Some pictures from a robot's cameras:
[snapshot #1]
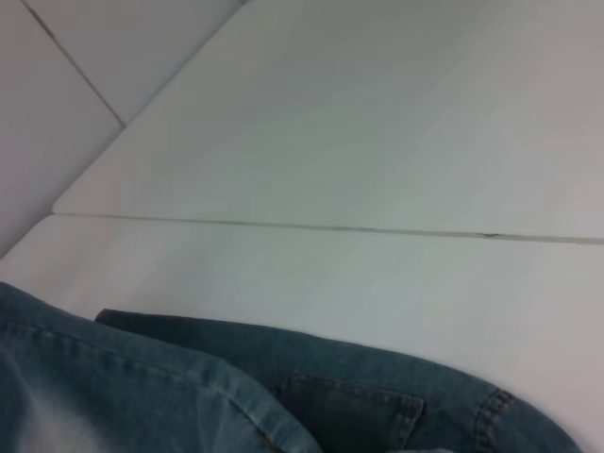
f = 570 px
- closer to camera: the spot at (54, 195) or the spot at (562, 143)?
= spot at (562, 143)
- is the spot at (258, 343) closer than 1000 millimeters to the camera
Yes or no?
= Yes.
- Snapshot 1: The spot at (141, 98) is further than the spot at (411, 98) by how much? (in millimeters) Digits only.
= 371
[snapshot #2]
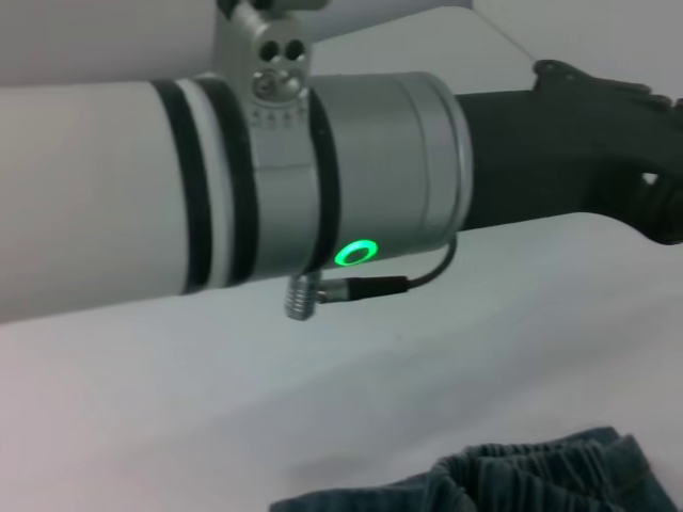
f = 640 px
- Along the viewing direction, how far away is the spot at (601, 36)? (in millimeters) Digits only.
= 577
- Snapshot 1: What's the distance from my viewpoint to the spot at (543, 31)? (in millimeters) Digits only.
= 586
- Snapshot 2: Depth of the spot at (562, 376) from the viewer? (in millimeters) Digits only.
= 354
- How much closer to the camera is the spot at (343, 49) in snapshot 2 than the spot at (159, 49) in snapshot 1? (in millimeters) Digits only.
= 392
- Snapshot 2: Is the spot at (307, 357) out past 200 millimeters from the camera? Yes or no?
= Yes.
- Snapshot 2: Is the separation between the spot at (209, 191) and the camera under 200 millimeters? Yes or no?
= Yes.
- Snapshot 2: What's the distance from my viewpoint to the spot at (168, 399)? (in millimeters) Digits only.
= 368
